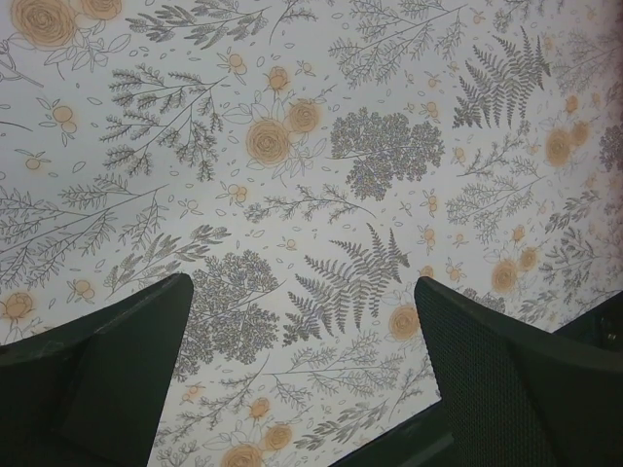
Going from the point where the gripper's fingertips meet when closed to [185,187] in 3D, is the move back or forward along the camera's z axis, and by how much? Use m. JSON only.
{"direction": "forward", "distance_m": 0.166}

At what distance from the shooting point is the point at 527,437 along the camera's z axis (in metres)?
0.074

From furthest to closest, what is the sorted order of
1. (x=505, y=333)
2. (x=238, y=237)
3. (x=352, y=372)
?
1. (x=352, y=372)
2. (x=238, y=237)
3. (x=505, y=333)

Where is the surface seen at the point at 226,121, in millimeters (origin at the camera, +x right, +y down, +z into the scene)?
(-65, -97, 320)

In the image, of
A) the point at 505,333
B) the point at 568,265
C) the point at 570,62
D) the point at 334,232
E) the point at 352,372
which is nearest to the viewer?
the point at 505,333

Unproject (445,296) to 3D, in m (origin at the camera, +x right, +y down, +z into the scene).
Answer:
(0.044, 0.018, 0.117)

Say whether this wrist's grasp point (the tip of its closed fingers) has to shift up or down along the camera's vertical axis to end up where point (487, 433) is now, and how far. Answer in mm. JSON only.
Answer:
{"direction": "down", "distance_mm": 29}

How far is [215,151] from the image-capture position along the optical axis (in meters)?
0.320

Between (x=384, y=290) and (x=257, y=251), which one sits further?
(x=384, y=290)

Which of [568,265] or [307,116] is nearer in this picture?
[307,116]

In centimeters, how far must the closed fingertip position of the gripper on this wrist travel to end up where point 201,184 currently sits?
20.0

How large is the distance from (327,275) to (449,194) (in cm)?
16.4

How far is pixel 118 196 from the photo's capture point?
29.8 centimetres

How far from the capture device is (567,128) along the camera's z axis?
465mm

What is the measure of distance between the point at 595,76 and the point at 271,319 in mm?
495

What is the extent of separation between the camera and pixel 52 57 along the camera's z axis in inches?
10.69

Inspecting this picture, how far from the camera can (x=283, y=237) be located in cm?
35.1

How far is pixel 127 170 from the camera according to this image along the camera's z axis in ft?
0.977

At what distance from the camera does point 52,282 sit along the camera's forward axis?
28.9 cm

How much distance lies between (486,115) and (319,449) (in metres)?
0.400

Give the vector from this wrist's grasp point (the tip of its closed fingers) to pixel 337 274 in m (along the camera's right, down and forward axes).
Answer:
(0.034, 0.019, 0.226)

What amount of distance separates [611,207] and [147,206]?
584 mm

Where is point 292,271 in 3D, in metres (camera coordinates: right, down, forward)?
(-0.011, 0.033, 0.359)

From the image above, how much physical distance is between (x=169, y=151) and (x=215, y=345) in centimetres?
17.2

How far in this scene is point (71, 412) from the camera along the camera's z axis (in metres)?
0.075

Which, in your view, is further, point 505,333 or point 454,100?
point 454,100

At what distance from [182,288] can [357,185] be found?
25.9 centimetres
